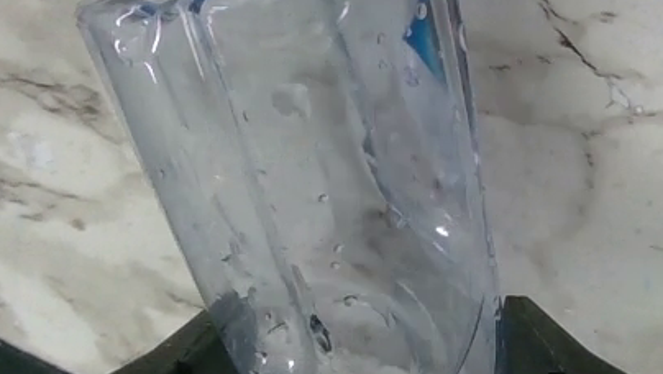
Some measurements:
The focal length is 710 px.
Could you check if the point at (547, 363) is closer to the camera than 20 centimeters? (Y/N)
Y.
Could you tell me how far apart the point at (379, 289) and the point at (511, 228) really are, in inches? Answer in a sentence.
Going straight from the point at (379, 289) to the point at (511, 228) covers 3.2 inches.
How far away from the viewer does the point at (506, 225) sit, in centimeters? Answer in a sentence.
The depth of the point at (506, 225) is 18.3 centimeters.
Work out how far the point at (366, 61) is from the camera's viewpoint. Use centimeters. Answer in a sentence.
Measured from the camera, the point at (366, 61) is 9.9 centimeters away.
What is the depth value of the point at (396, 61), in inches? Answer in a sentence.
The point at (396, 61) is at a depth of 4.0 inches.
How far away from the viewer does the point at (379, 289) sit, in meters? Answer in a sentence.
The point at (379, 289) has a depth from the camera of 0.113 meters.
